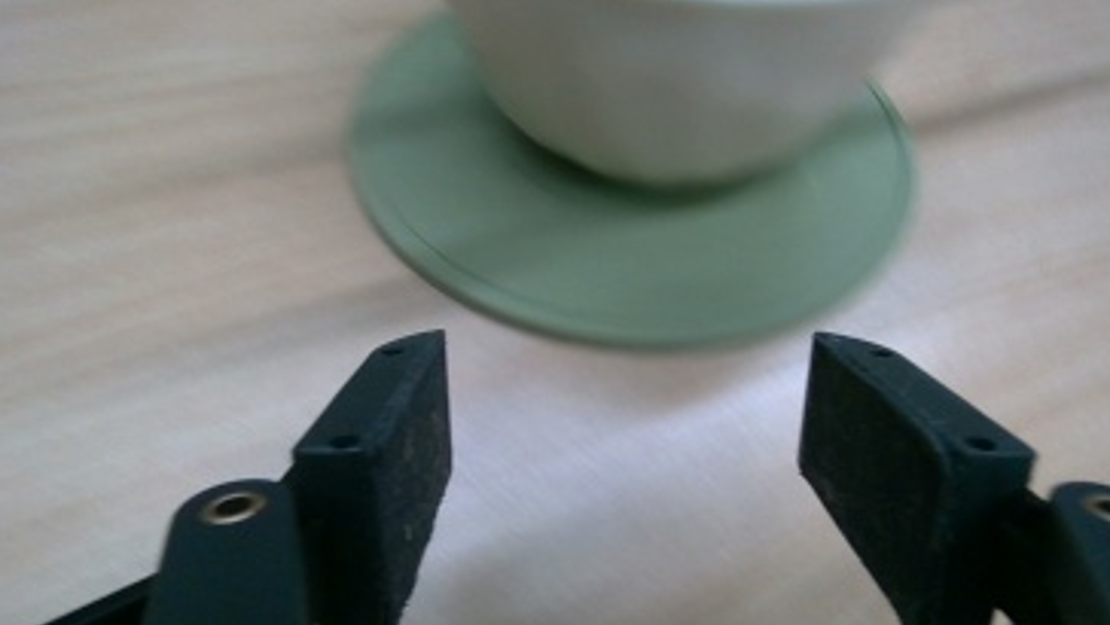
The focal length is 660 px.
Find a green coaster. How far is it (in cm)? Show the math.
Position in the image: (602, 260)
Edge pixels: (353, 153), (892, 241)
Apparent size = sqrt((892 - 353)^2 + (241 - 153)^2) = 546 px
Physical size ≈ 14.2 cm
Depth = focal length * physical size / apparent size = 660 * 14.2 / 546 = 17.2 cm
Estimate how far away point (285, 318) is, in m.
0.15
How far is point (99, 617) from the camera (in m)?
0.06
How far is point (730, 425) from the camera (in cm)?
14.0
